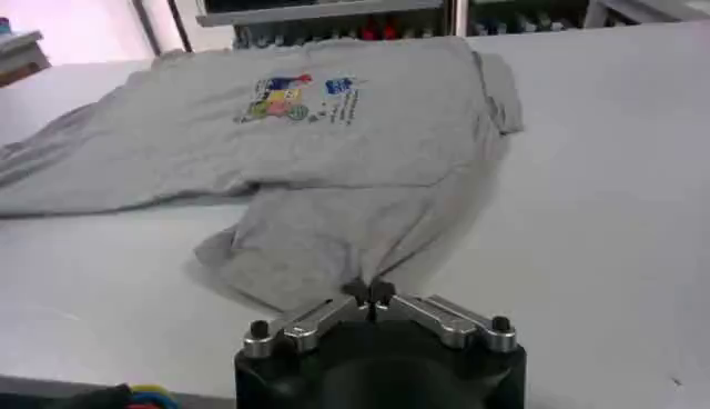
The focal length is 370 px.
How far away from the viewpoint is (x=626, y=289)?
0.21 m

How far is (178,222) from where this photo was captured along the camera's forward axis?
307mm

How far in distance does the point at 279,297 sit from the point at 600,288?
194mm

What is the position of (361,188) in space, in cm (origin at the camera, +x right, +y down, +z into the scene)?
(0.2, -2.0, 31.2)

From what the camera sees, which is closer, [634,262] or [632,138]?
[634,262]

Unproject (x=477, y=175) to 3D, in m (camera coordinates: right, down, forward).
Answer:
(0.100, -0.031, 0.312)

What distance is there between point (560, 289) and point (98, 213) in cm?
37.8

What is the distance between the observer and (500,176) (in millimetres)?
307

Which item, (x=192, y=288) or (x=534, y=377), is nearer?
(x=534, y=377)

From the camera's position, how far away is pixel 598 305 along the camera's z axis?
20.7 centimetres

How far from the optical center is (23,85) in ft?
2.19

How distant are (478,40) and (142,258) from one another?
555 millimetres

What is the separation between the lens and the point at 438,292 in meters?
0.22

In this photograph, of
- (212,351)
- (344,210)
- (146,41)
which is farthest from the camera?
(146,41)

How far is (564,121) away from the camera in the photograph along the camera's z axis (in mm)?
363

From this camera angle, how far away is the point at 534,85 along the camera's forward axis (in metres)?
0.43

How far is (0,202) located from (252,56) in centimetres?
41.9

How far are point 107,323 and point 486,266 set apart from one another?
24.6 centimetres

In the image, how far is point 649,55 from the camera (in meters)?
0.47

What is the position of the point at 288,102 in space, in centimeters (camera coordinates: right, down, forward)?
(-8.9, -13.7, 46.5)

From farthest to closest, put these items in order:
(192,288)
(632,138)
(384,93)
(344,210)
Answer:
1. (384,93)
2. (632,138)
3. (344,210)
4. (192,288)

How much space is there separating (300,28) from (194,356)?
1.55 metres

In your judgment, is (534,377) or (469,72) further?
(469,72)
